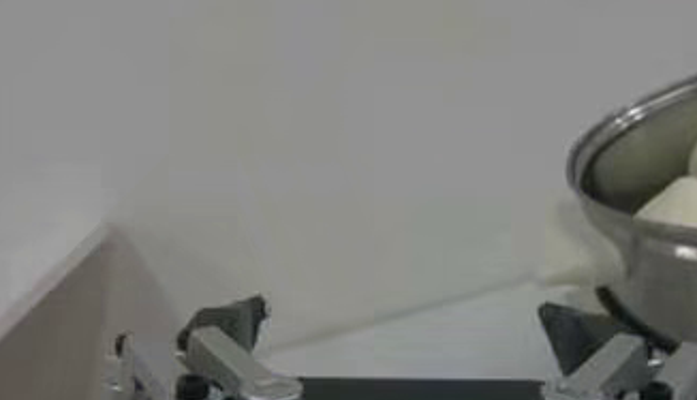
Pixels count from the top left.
Operator: how far is it the spot at pixel 234,236 to the spot at pixel 355,210
In cm, please.
Robot: The 3D distance between the spot at pixel 234,236 and the spot at pixel 355,210 comes to 13.8 centimeters.
Operator: Does the spot at pixel 407,309 lie beyond 130 centimeters of the camera?
Robot: No
Operator: Please tell me the depth of the spot at pixel 234,236 as seen from the camera. In cm, please.
Robot: The camera sees the spot at pixel 234,236 at a depth of 78.4 centimeters.
Operator: How far does the camera sit from the spot at pixel 355,210 (cm)?
Robot: The spot at pixel 355,210 appears at a camera distance of 76.1 centimeters.
Operator: distance camera the spot at pixel 621,304
In cm, please.
Robot: Along the camera's viewing axis, the spot at pixel 621,304 is 37.3 centimeters out.
Operator: how far away is the spot at pixel 99,86 from the camera in this shot
In cm, please.
Robot: From the lens, the spot at pixel 99,86 is about 74.4 centimeters away.
Operator: In this picture, how far from the camera is the spot at pixel 191,170 (cm)?
Robot: The z-distance from the camera to the spot at pixel 191,170 is 76.4 centimeters.
